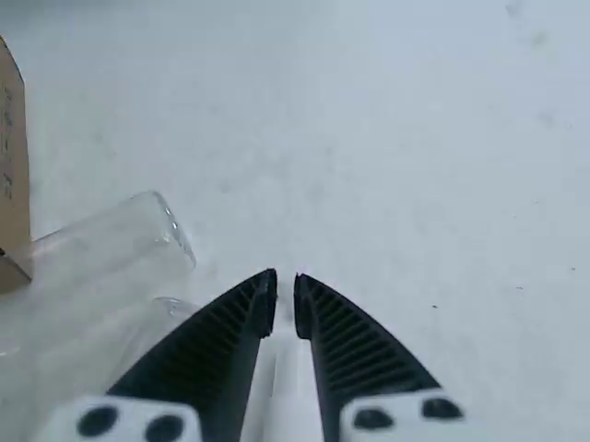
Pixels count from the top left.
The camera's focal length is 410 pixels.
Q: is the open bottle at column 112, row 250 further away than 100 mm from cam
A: yes
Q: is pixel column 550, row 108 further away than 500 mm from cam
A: no
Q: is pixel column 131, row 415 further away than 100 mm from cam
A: no
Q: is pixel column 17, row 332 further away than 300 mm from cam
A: no
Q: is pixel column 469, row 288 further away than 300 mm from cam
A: no
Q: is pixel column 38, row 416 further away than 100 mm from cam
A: yes
